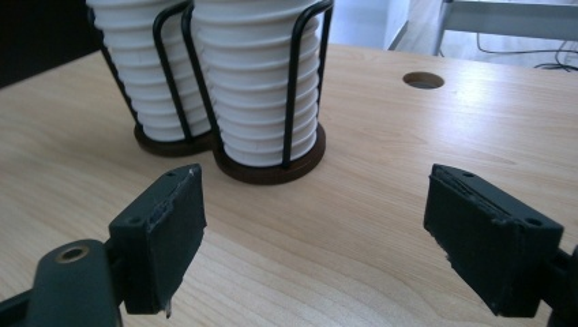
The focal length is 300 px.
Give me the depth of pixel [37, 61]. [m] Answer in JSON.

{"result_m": 1.034}

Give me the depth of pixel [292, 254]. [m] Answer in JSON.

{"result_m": 0.203}

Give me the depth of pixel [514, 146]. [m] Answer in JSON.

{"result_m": 0.272}

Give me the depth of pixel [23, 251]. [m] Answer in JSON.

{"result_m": 0.218}

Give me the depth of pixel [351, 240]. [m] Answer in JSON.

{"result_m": 0.208}

